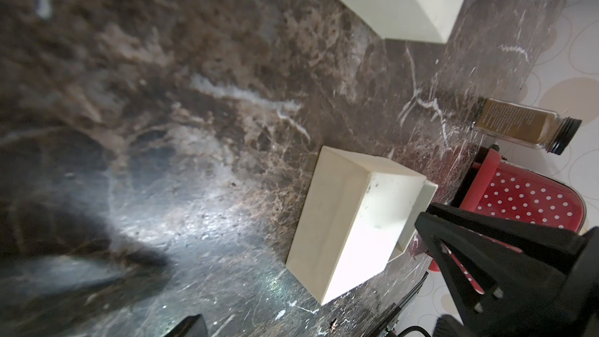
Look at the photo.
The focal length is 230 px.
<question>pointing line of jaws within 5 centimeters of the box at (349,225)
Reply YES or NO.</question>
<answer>YES.</answer>
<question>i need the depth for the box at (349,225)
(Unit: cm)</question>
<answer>I'd say 12.1 centimeters.</answer>
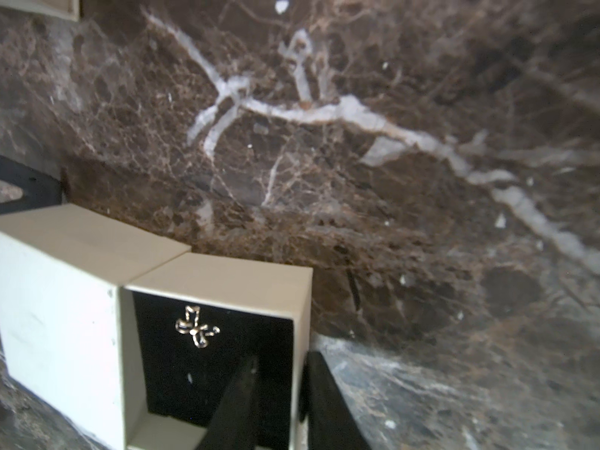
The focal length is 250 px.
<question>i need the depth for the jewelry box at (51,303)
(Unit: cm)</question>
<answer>I'd say 9.8 centimeters.</answer>
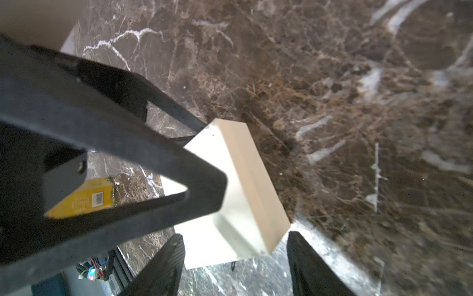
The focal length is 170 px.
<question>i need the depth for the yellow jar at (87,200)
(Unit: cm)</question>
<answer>I'd say 26.5 centimeters.</answer>
